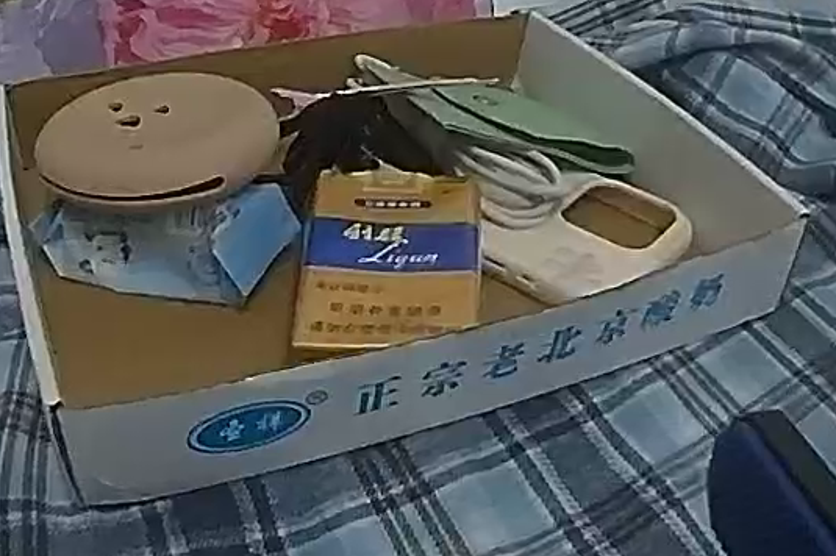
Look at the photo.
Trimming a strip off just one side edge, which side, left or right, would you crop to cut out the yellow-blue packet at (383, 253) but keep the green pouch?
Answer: left
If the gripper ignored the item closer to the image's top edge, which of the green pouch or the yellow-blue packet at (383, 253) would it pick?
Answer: the yellow-blue packet
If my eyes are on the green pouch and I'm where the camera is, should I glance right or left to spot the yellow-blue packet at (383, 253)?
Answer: left
